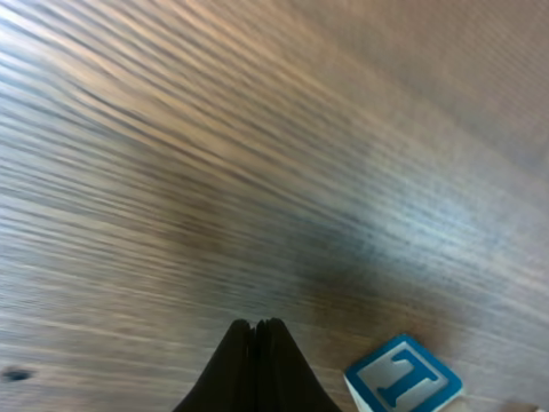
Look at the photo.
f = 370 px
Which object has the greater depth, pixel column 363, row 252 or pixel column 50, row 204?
pixel column 363, row 252
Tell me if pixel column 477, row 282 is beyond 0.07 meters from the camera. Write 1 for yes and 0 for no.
1
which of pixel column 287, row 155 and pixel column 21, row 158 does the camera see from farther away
pixel column 287, row 155
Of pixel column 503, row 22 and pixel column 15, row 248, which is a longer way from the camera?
pixel column 503, row 22
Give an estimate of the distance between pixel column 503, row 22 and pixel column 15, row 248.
0.163 meters
